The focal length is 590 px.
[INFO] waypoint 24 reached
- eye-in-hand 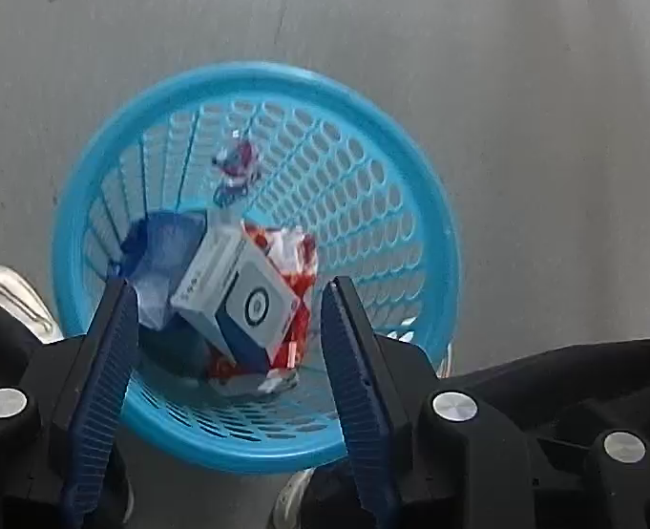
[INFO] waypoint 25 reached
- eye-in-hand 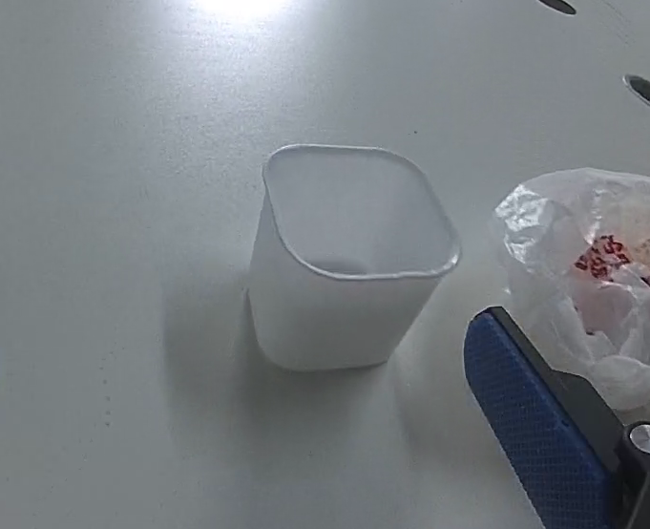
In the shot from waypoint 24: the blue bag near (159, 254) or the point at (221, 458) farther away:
the blue bag near (159, 254)
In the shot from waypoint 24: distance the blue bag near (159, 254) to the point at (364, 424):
37.8cm
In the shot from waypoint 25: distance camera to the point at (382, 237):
21.3cm
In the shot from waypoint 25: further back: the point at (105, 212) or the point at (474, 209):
the point at (474, 209)
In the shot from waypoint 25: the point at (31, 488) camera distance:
15.3cm
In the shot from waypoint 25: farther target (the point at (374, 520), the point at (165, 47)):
the point at (165, 47)
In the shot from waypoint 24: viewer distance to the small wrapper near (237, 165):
43.6cm
